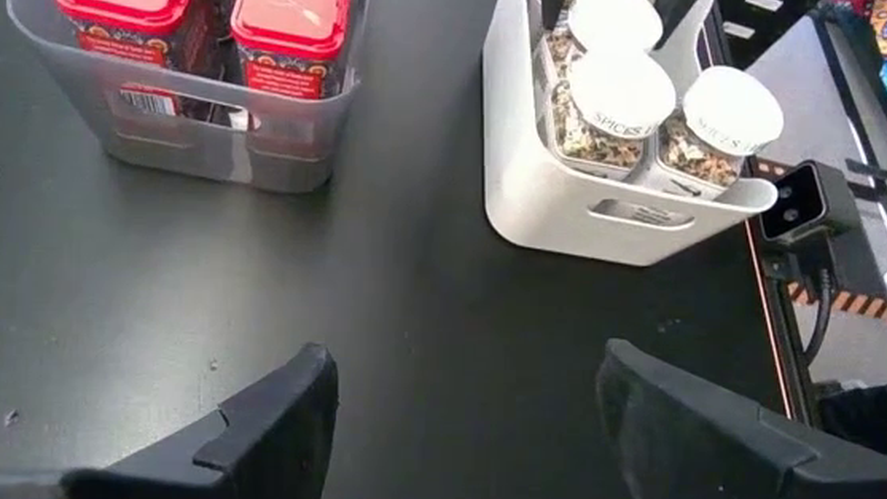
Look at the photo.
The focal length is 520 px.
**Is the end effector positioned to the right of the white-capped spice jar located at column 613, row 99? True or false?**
False

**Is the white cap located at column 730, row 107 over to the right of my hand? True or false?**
True

